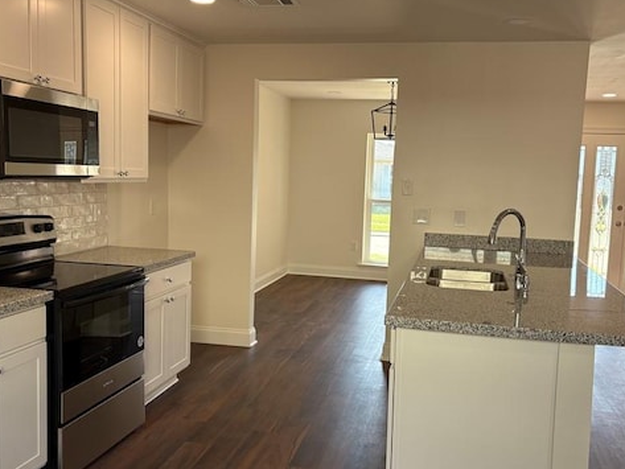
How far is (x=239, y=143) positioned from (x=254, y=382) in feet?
5.95

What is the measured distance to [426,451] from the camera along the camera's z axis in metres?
2.32

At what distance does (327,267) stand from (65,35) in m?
5.57

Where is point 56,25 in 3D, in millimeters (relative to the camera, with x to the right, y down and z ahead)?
(-1231, -1003, 2975)

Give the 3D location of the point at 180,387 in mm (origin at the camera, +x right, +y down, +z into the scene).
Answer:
(-843, 978, 3929)

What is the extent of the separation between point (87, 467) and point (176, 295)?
45.6 inches

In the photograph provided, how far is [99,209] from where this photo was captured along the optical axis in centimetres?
397

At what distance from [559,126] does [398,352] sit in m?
2.60

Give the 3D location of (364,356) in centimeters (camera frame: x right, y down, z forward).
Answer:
(39, 93, 469)

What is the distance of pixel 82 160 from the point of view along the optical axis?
3148 mm

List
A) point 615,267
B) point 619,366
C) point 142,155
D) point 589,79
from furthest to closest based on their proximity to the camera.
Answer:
point 615,267, point 589,79, point 619,366, point 142,155

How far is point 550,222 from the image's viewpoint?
4255mm

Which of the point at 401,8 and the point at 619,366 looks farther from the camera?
the point at 619,366

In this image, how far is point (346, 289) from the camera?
24.1 feet

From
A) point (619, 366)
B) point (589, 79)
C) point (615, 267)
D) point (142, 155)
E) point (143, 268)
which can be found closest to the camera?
point (143, 268)

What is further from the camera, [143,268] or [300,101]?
[300,101]

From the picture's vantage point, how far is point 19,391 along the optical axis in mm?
2441

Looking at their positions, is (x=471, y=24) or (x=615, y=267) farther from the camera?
(x=615, y=267)

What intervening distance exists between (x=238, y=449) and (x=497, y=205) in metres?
2.44

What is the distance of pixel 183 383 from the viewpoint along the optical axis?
4005mm

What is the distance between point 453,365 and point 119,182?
8.76 feet

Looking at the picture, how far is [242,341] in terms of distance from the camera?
4.87m

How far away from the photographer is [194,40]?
176 inches
